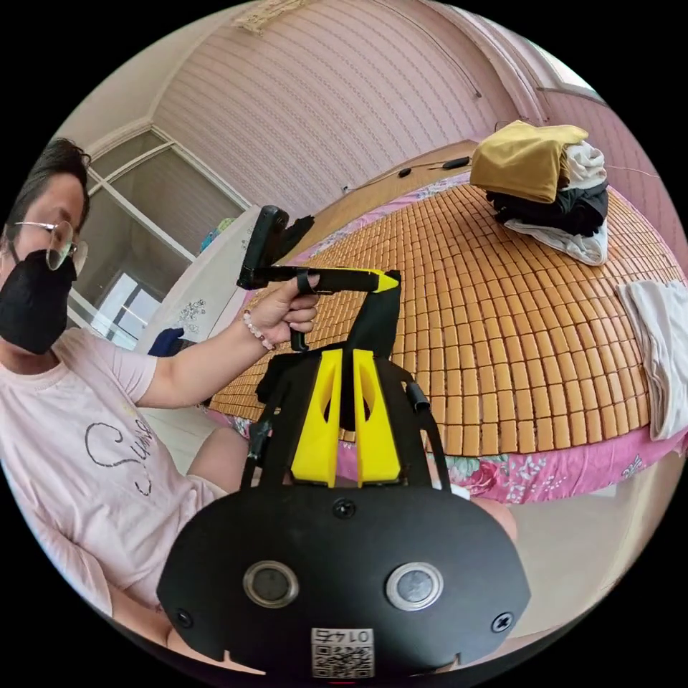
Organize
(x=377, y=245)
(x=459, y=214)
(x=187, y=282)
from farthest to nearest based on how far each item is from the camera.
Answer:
(x=187, y=282)
(x=377, y=245)
(x=459, y=214)

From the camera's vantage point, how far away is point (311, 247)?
1118 millimetres

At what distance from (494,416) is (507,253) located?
1.068 ft

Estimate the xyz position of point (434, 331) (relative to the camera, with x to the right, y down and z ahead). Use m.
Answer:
(0.155, -0.035, 0.335)

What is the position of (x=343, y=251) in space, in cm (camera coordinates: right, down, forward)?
(-1.3, -40.6, 77.0)

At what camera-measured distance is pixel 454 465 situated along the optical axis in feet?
0.70

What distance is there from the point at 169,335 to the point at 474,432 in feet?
3.97

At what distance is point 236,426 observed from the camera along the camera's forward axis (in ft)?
2.05

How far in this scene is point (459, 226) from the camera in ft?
1.40

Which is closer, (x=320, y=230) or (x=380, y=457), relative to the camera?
(x=380, y=457)

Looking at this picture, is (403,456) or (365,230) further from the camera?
(365,230)

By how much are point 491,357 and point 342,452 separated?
0.954 feet

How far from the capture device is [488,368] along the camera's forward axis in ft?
0.81

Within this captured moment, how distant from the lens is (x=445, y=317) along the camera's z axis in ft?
1.09

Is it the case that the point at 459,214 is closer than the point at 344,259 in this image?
Yes

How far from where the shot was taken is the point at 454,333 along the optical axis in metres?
0.31

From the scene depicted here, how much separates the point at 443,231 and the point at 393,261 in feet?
0.56

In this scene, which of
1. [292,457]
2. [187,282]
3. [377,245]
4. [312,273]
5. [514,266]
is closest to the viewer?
[292,457]

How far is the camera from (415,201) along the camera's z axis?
0.66 m

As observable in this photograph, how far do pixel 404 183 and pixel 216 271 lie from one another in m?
1.51

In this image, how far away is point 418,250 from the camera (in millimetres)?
481

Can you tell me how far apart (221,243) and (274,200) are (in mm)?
735

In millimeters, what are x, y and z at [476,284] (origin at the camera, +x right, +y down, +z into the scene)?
(242, -124, 320)
